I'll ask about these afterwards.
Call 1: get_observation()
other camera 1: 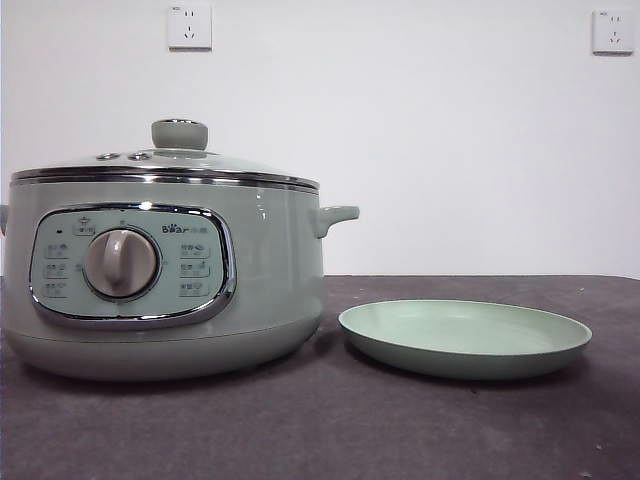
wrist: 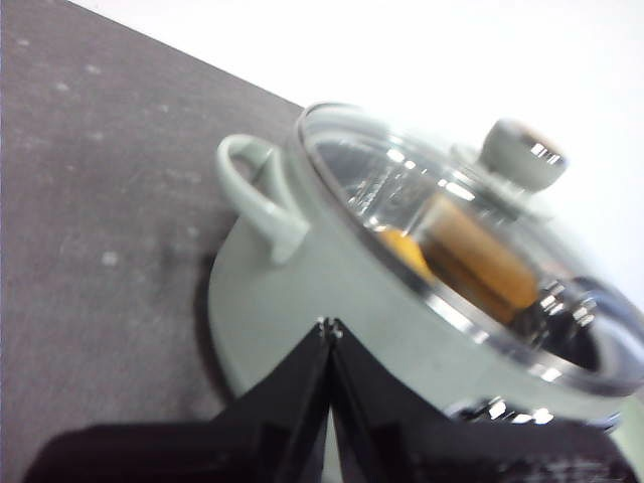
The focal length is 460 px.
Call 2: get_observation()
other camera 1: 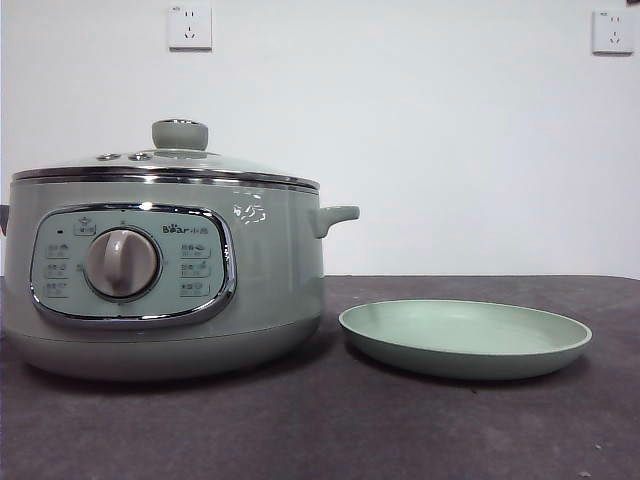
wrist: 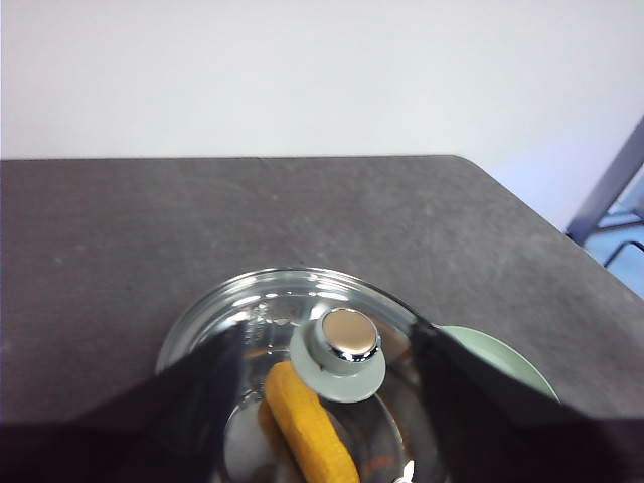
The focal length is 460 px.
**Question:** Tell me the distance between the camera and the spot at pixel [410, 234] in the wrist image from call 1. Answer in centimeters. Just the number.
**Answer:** 37.4

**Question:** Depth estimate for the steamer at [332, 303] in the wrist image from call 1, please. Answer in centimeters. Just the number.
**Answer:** 19.9

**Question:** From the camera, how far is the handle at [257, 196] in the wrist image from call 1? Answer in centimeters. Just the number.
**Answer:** 19.8

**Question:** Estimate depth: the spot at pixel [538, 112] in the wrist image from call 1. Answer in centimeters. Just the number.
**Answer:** 90.1

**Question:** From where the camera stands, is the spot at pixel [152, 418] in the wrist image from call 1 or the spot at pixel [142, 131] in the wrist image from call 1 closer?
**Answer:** spot at pixel [152, 418] in the wrist image from call 1

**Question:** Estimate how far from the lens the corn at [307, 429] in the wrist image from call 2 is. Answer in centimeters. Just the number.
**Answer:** 32.7

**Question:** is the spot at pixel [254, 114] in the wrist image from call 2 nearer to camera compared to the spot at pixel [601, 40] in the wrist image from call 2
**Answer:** yes

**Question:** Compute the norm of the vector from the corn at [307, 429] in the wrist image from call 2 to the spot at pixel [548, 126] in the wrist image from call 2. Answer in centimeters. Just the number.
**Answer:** 111.0

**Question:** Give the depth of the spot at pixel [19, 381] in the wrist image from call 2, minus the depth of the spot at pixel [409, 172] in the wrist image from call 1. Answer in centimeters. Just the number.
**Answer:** 5.5

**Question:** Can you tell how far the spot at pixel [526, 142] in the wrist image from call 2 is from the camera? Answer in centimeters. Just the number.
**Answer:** 118.0

